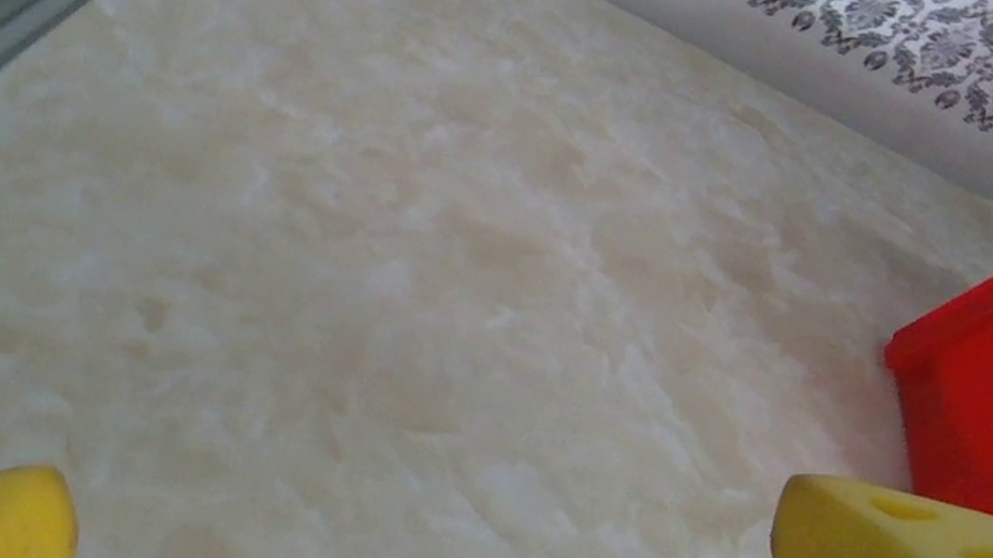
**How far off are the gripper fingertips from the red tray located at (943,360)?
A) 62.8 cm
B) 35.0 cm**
B

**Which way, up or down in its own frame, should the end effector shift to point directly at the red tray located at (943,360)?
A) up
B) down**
B

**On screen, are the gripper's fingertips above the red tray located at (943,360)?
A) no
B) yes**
A

